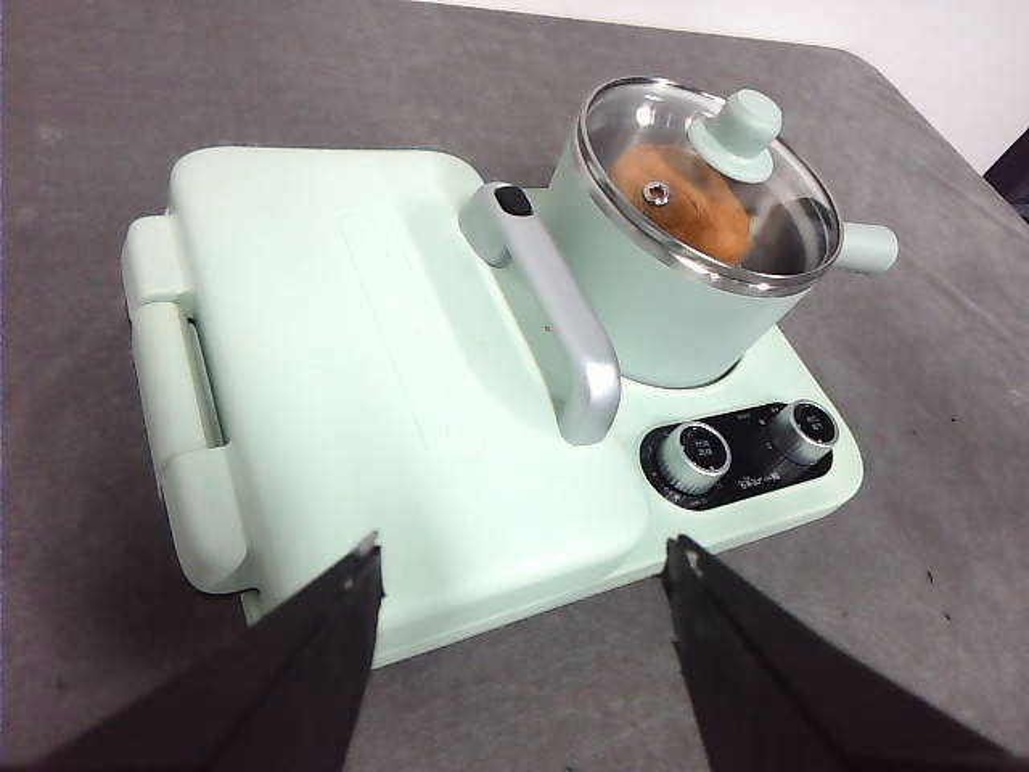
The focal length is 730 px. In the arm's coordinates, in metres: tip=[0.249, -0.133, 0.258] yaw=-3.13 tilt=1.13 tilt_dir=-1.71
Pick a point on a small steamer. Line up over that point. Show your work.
Small steamer: pixel (676, 282)
Going straight down, the gripper lands: below the image
Error right in the image ≈ 0.105 m
Error up in the image ≈ 0.217 m
Image right, in the arm's axes = (cos(yaw), sin(yaw)) = (cos(-3.13), sin(-3.13)) = (-1.000, -0.012)
Image up, in the arm's axes = (-sin(yaw), cos(yaw)) = (0.012, -1.000)
Move = error right × image right + error up × image up = 0.105 × (-1.000, -0.012) + 0.217 × (0.012, -1.000) = (-0.102, -0.218) m
Goal = tip + move = (0.249, -0.133) + (-0.102, -0.218) = (0.147, -0.351) m
Distance to move = √((-0.102)² + (-0.218)²) = 0.241 m
Lined up before moving (within 0.02 m)? 0.241 ≥ 0.02, so no
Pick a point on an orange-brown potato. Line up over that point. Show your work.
Orange-brown potato: pixel (682, 200)
Going straight down, the gripper lands: below the image
Error right in the image ≈ 0.108 m
Error up in the image ≈ 0.266 m
Image right, in the arm's axes = (cos(yaw), sin(yaw)) = (cos(-3.13), sin(-3.13)) = (-1.000, -0.012)
Image up, in the arm's axes = (-sin(yaw), cos(yaw)) = (0.012, -1.000)
Move = error right × image right + error up × image up = 0.108 × (-1.000, -0.012) + 0.266 × (0.012, -1.000) = (-0.105, -0.267) m
Goal = tip + move = (0.249, -0.133) + (-0.105, -0.267) = (0.144, -0.400) m
Distance to move = √((-0.105)² + (-0.267)²) = 0.287 m
Lined up before moving (within 0.02 m)? 0.287 ≥ 0.02, so no
